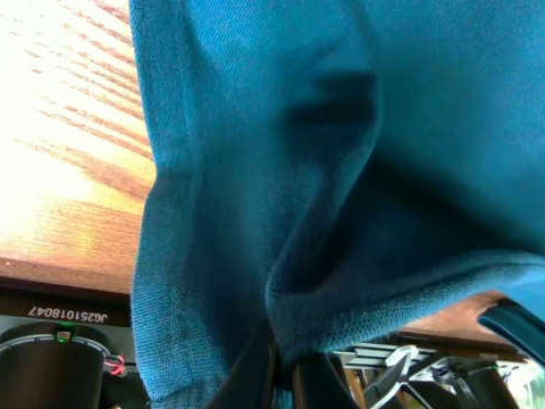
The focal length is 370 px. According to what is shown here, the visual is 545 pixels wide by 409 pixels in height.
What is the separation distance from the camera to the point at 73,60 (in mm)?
151

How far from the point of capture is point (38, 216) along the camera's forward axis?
0.206m

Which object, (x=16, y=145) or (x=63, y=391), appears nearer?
(x=16, y=145)

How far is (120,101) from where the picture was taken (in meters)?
0.166

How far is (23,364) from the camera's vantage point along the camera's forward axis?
0.227 m

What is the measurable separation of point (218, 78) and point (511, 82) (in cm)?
15.6

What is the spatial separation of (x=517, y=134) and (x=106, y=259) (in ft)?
0.887

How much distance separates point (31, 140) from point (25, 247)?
81mm

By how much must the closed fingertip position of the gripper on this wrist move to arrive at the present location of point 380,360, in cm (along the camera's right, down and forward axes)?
(12.0, 14.3, 31.5)

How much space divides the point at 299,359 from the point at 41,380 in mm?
213

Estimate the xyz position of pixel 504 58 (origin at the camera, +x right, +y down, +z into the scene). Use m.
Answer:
(0.117, -0.073, 0.179)

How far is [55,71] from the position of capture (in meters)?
0.152

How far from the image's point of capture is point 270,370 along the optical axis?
0.067 meters

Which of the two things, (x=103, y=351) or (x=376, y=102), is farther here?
(x=103, y=351)

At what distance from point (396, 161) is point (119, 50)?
154mm

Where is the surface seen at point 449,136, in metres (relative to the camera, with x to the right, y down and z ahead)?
(0.103, -0.039, 0.211)

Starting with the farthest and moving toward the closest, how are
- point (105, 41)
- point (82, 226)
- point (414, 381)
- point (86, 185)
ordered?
point (414, 381) > point (82, 226) > point (86, 185) > point (105, 41)

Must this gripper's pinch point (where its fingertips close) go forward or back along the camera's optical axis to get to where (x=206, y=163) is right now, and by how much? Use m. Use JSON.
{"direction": "forward", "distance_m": 0.074}

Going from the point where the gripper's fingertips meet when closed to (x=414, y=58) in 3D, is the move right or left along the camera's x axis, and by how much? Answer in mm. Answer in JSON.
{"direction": "right", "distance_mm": 64}

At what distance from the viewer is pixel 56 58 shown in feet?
0.488

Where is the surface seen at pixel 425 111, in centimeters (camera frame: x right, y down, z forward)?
(8.2, -5.0, 19.4)

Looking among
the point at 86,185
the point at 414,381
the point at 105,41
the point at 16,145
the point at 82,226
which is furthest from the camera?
the point at 414,381

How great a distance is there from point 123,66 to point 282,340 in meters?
0.132

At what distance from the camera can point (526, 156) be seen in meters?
0.235

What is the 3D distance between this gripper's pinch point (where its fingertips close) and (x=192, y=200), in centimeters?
8.6

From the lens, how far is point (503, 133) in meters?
0.217

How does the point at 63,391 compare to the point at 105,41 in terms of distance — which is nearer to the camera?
the point at 105,41
